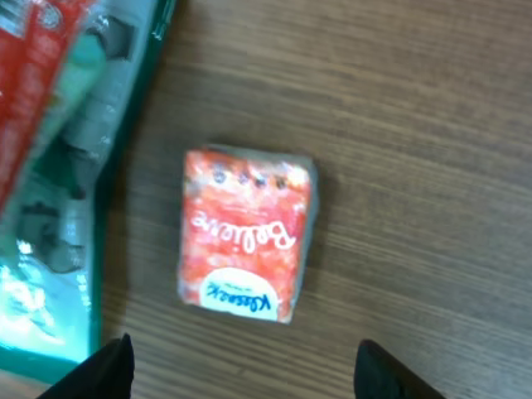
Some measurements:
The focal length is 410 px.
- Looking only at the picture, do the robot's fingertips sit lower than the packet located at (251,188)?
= yes
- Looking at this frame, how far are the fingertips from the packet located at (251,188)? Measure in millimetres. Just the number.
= 84
